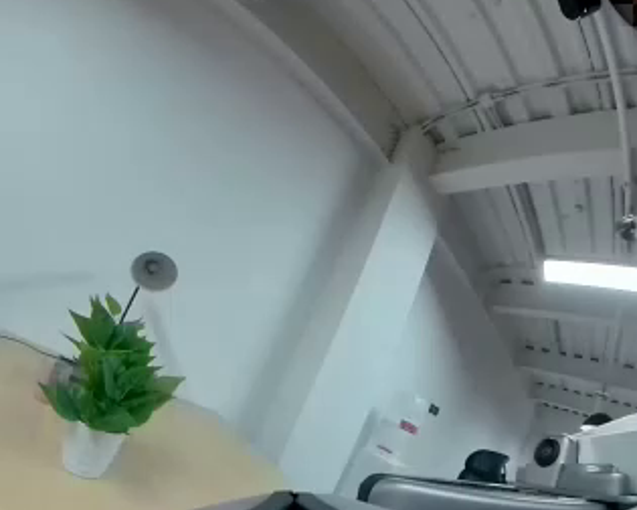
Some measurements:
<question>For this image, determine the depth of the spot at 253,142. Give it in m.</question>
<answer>1.52</answer>
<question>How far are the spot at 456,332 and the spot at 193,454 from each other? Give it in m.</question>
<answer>2.59</answer>
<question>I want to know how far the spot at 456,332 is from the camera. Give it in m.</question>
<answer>2.66</answer>
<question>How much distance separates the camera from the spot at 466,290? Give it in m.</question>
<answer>2.79</answer>
